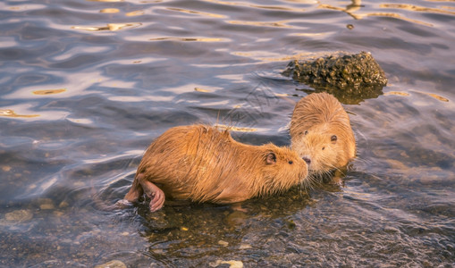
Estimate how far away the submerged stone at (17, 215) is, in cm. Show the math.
Edges: (4, 217), (33, 214)
Real size ≈ 24.9 cm
Size in pixels = √((33 - 4)² + (217 - 214)²) = 29 px
Focal length ≈ 540 px
Depth = focal length × real size / size in pixels = 540 × 24.9 / 29 = 463.7 cm
